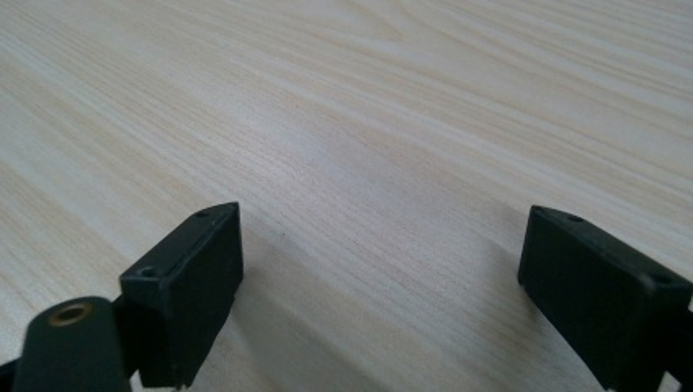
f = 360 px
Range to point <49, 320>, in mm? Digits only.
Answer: 51
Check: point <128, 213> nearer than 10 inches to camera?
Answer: Yes
